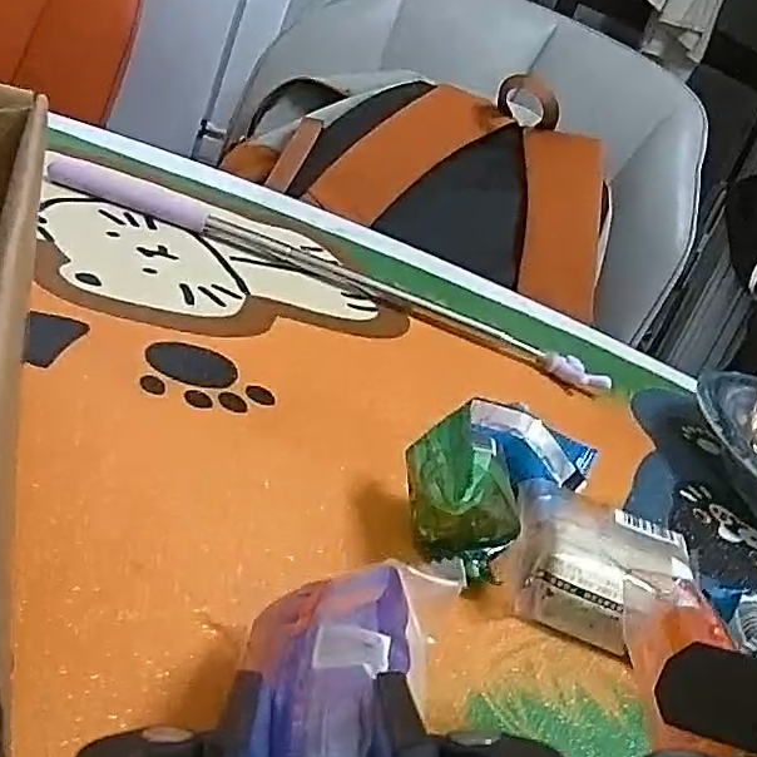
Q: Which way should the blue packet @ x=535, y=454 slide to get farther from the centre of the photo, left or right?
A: right
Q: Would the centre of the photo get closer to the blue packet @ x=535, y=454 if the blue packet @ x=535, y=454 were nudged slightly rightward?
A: no
